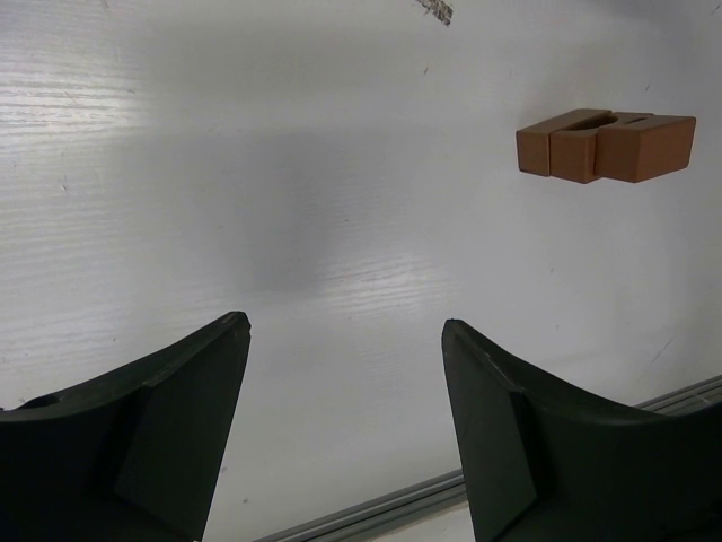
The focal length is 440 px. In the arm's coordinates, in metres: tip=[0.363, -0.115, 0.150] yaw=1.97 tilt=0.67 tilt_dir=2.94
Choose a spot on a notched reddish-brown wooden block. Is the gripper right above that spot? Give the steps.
Notched reddish-brown wooden block: pixel (645, 149)
Spot straight below the gripper: (260, 232)
Offset right in the image ≈ 0.200 m
Offset up in the image ≈ 0.050 m
Image right, in the arm's axes = (cos(yaw), sin(yaw)) = (cos(1.97), sin(1.97)) = (-0.389, 0.921)
Image up, in the arm's axes = (-sin(yaw), cos(yaw)) = (-0.921, -0.389)
Move = offset right · image right + offset up · image up = 0.200 · (-0.389, 0.921) + 0.050 · (-0.921, -0.389) = (-0.124, 0.165) m
Goal = tip + move = (0.363, -0.115) + (-0.124, 0.165) = (0.239, 0.050) m
Length of the move = √((-0.124)² + 0.165²) = 0.206 m
Lined up (within 0.02 m)? 0.206 ≥ 0.02, so no
